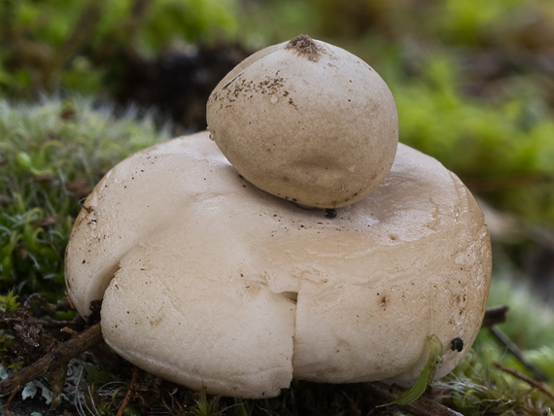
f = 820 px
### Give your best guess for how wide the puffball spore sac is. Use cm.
1.6

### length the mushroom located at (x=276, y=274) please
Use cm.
3.6

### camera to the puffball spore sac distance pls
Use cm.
6.9

